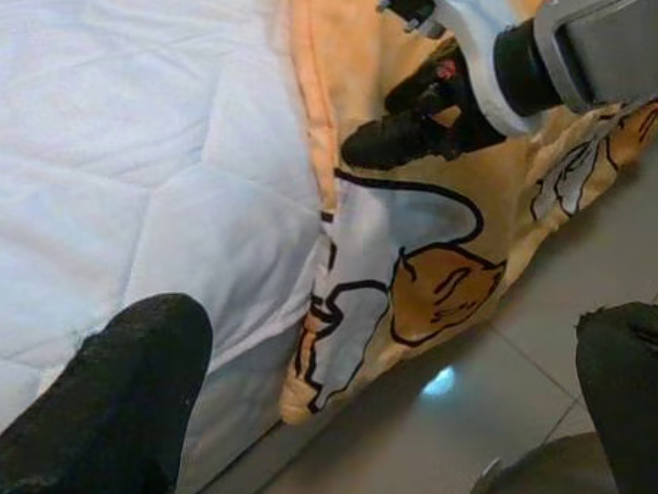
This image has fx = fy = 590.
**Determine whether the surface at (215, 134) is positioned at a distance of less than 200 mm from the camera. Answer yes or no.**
no

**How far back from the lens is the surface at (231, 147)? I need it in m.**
0.350 m.

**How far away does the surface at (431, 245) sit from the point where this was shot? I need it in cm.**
45.9 cm.

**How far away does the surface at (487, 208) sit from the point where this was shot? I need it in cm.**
The surface at (487, 208) sits about 46.0 cm away.

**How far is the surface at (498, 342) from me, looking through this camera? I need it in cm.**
94.7 cm from the camera.

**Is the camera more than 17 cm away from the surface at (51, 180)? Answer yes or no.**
yes

